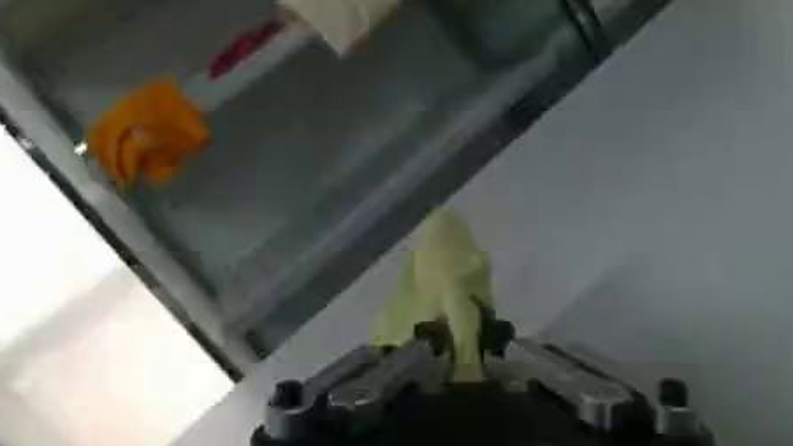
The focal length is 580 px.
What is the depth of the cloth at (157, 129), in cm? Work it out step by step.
True size ≈ 18.7 cm
Edge pixels: (106, 171), (191, 103)
Apparent size = √((191 − 106)² + (171 − 103)²) = 109 px
Distance from the camera = focal length × true size ÷ apparent size = 580 × 18.7 ÷ 109 = 99.5 cm
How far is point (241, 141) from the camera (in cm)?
143.2
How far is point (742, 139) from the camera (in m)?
0.369
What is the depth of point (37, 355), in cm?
149.7
